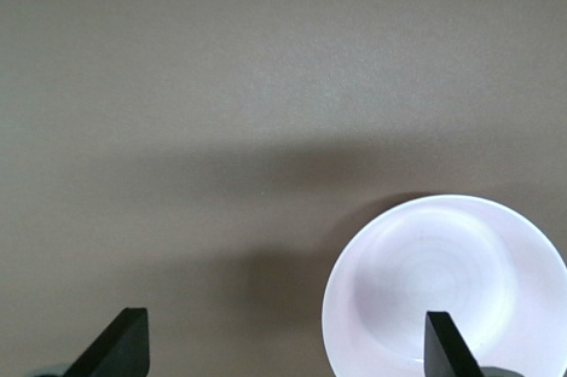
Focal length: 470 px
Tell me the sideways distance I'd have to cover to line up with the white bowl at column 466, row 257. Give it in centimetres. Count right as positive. 9.4
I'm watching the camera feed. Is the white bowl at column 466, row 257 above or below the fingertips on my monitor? above
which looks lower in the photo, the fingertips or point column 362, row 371 point column 362, row 371
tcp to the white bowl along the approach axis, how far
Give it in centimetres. 9.9
